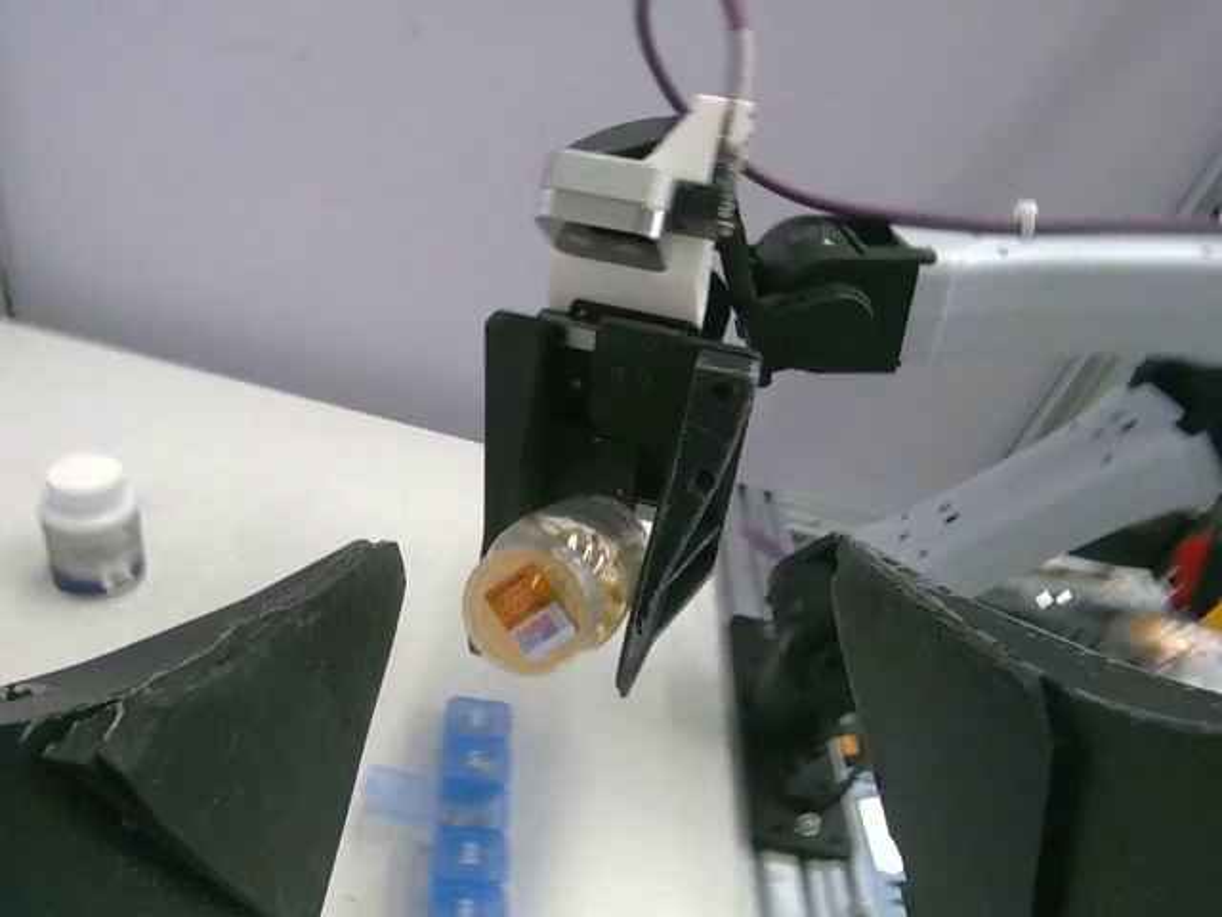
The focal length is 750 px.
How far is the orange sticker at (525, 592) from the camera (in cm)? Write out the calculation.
Actual size ≈ 1.8 cm
Opposite edges: (494, 614), (545, 580)
Size in pixels = sqrt((545 - 494)^2 + (614 - 580)^2) = 61 px
Distance from the camera = focal length * actual size / size in pixels = 750 * 1.8 / 61 = 22.1 cm
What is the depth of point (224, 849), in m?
0.085
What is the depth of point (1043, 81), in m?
0.576
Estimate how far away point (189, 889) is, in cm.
8.1
